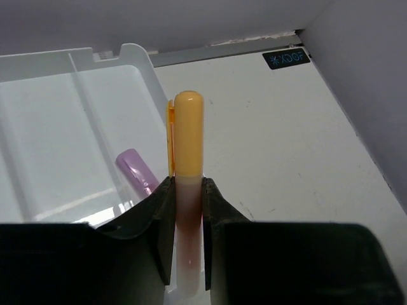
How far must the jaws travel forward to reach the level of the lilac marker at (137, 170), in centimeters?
7.1 cm
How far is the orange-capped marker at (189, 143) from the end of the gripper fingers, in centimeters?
3.8 cm
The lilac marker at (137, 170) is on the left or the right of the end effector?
Left
